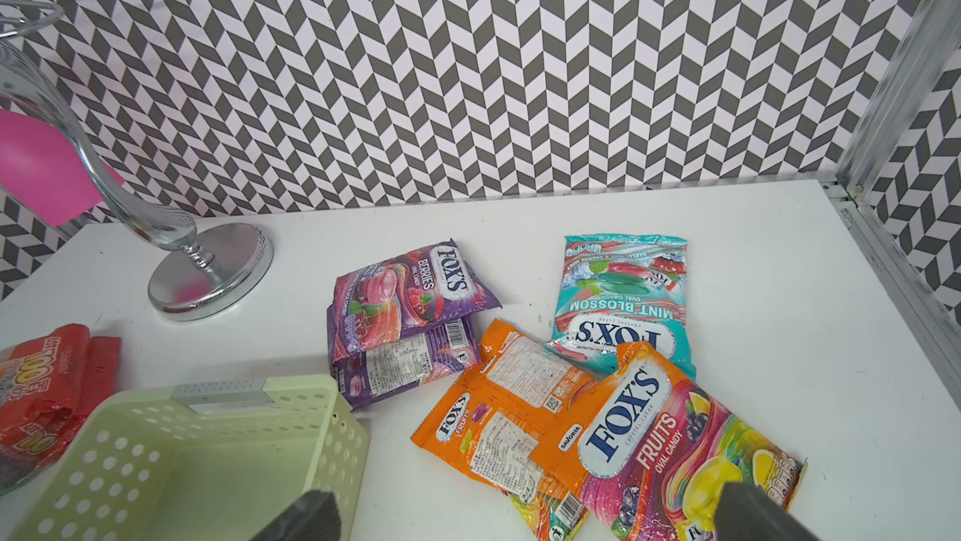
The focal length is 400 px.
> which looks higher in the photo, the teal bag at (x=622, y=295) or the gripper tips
the teal bag at (x=622, y=295)
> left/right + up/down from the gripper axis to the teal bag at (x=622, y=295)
right: 0.120 m and down: 0.108 m
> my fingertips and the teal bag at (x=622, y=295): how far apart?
0.327 m
